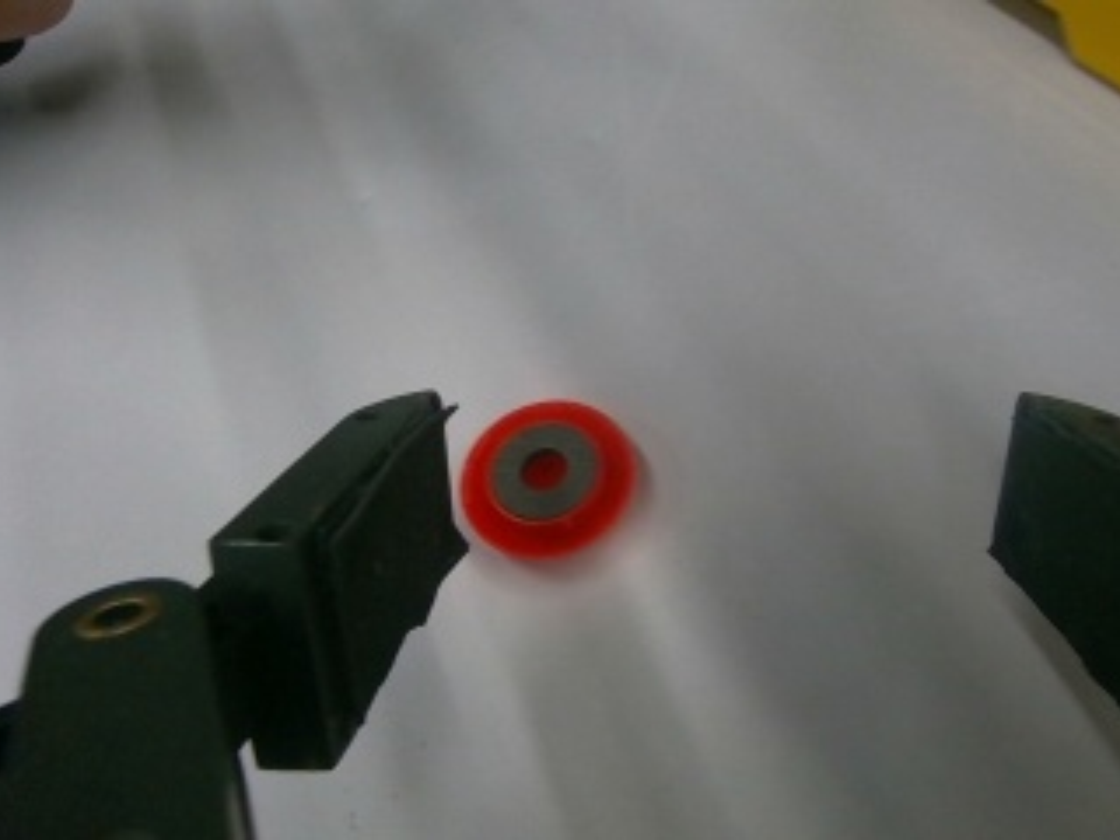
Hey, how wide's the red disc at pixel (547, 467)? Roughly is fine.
Around 3 cm.

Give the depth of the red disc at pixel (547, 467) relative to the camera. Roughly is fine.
Around 13 cm.

